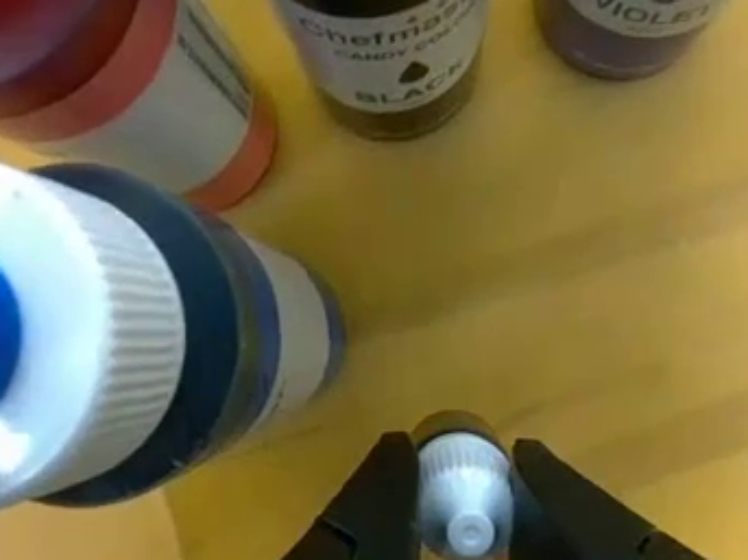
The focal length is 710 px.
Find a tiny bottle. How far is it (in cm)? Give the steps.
Location: (11, 338)
Edges: (29, 173), (29, 497)
Apparent span = 497 - 173 = 324 px
Actual span ≈ 2.4 cm
Distance = focal length * actual span / apparent span = 710 * 2.4 / 324 = 5.3 cm
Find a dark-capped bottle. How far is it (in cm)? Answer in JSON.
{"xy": [380, 14], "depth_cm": 8.7}
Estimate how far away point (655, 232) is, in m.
0.145
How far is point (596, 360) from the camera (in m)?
0.146
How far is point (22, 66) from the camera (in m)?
0.072
